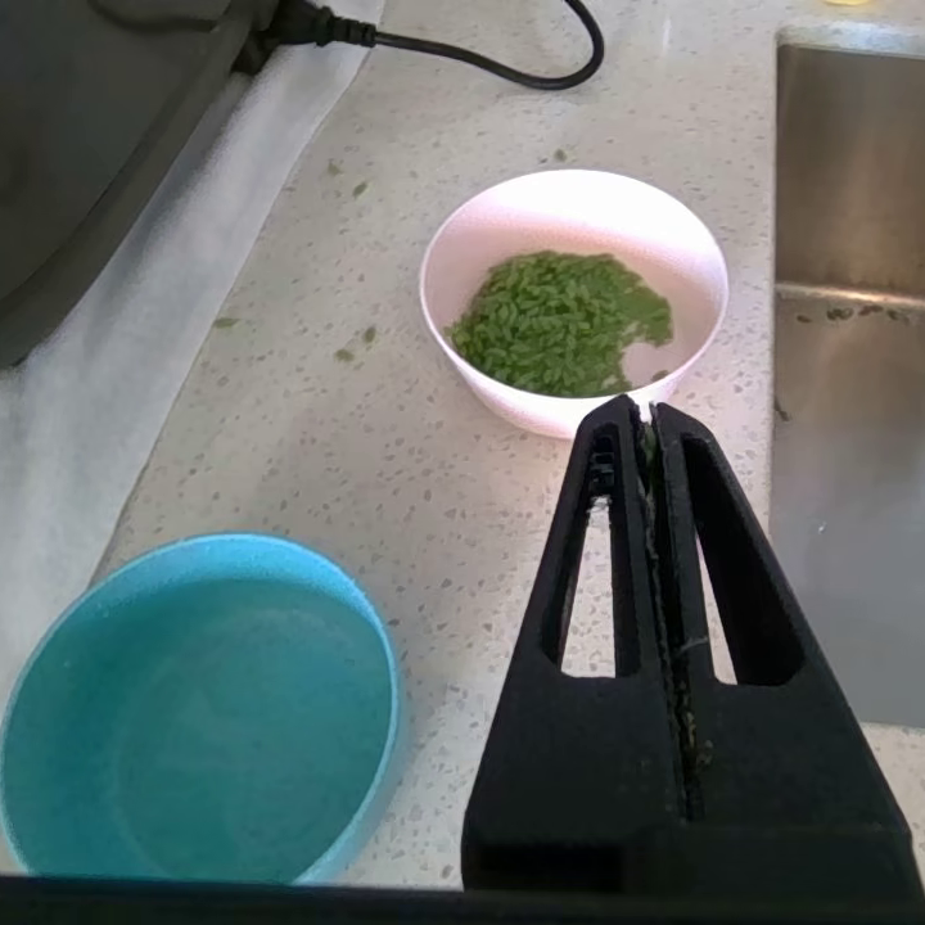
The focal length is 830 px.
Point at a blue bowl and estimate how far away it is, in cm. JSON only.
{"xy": [206, 714], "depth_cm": 27.0}
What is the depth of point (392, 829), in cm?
25.0
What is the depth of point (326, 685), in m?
0.272
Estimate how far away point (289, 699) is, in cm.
27.1
